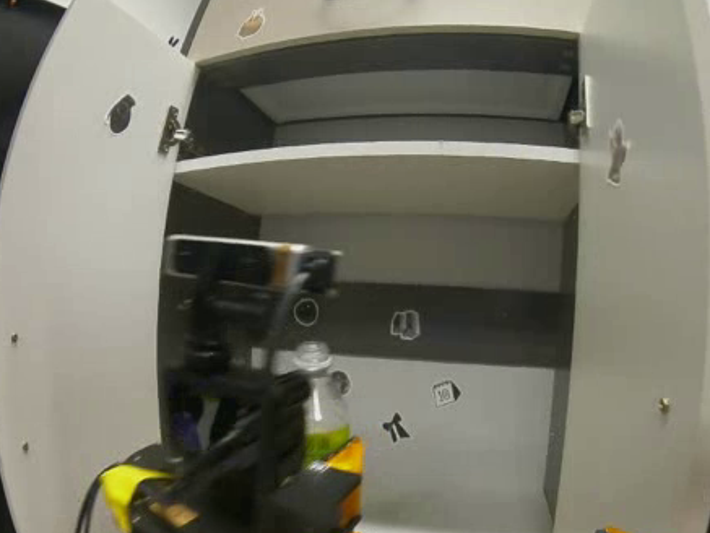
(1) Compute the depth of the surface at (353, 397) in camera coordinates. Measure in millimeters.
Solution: Approx. 749 mm
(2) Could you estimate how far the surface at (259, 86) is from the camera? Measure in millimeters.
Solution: Approx. 711 mm
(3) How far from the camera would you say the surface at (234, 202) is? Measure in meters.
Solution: Approx. 0.747 m
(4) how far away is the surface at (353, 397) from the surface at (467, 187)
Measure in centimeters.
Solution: Approx. 39.1 cm
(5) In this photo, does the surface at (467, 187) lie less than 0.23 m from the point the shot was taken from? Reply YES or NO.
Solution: NO
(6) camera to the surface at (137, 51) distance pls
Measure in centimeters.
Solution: Approx. 52.2 cm
